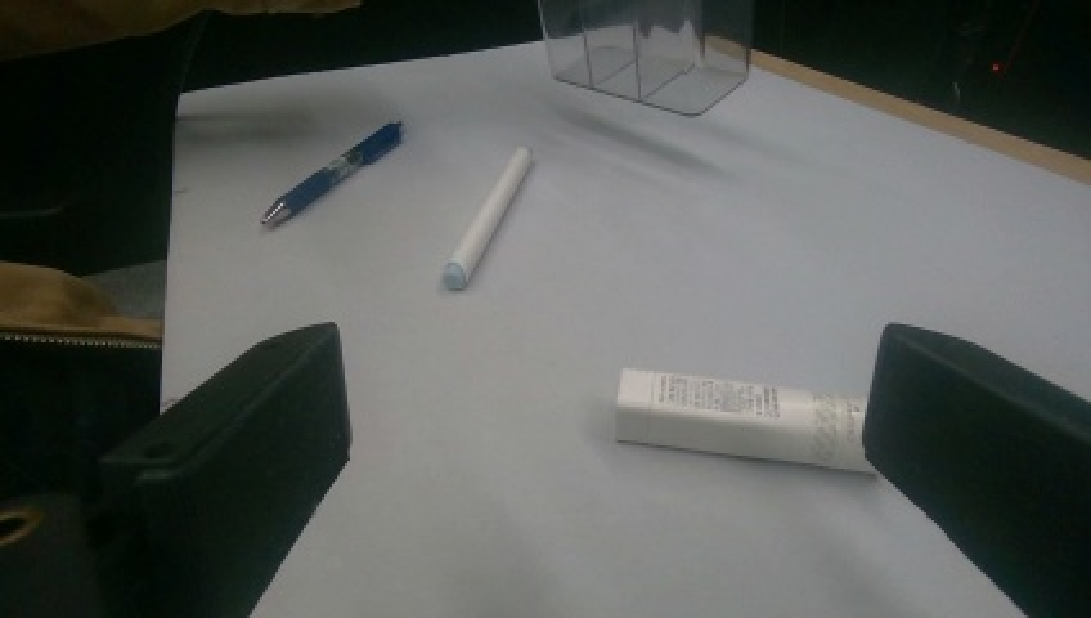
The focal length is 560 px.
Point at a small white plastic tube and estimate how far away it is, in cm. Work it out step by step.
Position in the image: (690, 413)
Endpoints: (743, 454), (751, 385)
Size in the image = √((751 − 743)² + (454 − 385)²) = 69 px
Actual size ≈ 2.3 cm
Depth = focal length × actual size ÷ size in the image = 560 × 2.3 ÷ 69 = 18.7 cm
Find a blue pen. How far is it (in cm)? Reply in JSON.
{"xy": [366, 153], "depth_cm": 38.2}
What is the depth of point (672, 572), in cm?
16.2
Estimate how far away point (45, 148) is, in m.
0.38
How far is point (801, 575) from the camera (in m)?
0.16
